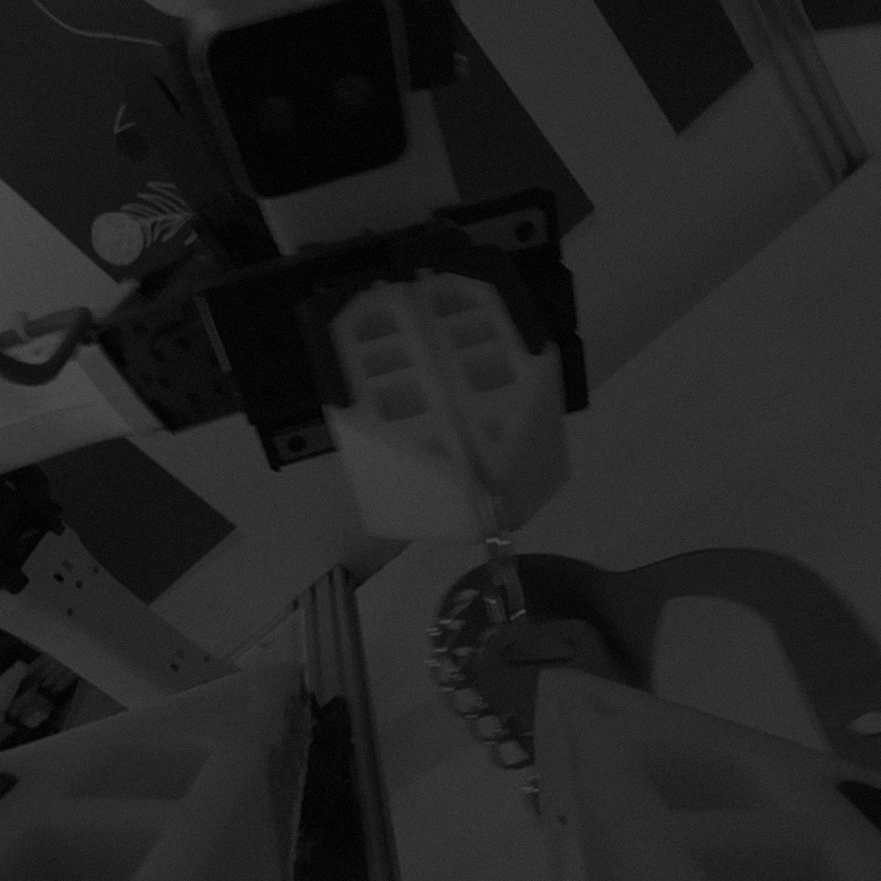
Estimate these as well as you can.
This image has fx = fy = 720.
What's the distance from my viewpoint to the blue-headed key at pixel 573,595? 14.5 cm
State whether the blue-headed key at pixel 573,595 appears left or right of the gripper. right
